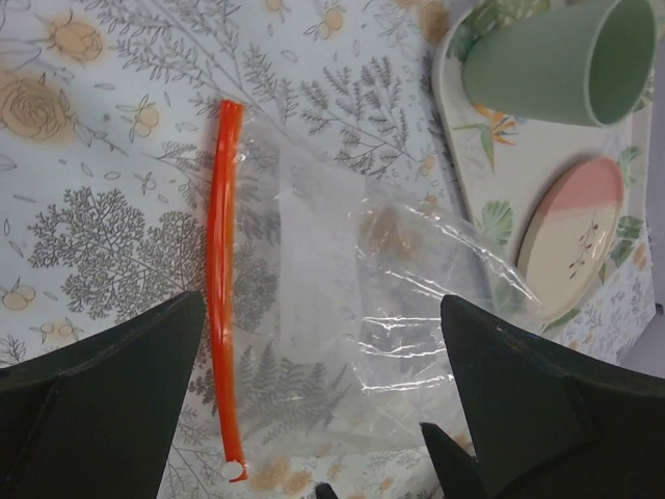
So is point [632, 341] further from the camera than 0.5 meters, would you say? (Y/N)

Y.

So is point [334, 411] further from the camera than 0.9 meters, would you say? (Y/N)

N.

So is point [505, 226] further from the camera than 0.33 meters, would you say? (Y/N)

Y.

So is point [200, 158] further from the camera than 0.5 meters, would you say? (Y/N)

N.

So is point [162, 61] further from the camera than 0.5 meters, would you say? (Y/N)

N.

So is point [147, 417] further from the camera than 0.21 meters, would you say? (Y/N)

N.

